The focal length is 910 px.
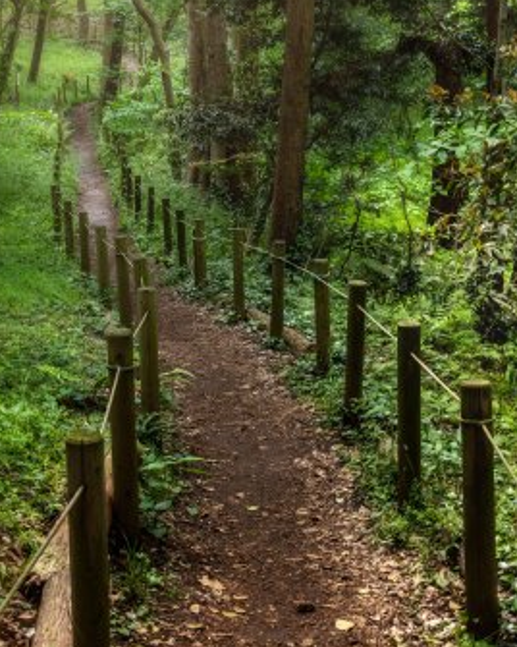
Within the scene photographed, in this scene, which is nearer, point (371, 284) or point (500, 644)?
point (500, 644)

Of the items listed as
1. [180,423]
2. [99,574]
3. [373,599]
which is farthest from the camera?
[180,423]

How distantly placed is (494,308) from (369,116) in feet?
23.2

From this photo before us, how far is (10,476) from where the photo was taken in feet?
19.4

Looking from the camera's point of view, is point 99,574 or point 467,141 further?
point 467,141

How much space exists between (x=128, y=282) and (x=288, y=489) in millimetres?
4559

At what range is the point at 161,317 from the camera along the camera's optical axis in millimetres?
12437

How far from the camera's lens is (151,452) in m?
6.91

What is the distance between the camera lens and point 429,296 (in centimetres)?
1015

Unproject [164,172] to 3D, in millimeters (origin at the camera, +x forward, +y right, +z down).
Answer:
(24457, -2535, -4083)

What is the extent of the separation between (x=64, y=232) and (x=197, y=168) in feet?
10.6

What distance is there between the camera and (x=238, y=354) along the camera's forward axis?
1025cm

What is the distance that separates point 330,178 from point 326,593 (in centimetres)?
1188

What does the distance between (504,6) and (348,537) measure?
794 cm

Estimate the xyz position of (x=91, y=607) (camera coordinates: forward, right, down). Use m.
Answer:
(3.73, -0.68, 1.15)

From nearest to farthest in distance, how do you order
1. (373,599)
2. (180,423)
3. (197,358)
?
(373,599) → (180,423) → (197,358)

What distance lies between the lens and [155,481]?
6.52 meters

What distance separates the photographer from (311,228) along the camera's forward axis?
15.0m

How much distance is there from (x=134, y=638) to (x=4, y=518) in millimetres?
1091

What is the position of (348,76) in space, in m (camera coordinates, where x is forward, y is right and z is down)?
(14.76, 1.45, -4.01)

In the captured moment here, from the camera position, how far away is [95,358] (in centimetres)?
944

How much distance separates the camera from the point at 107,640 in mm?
3844

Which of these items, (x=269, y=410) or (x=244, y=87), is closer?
(x=269, y=410)
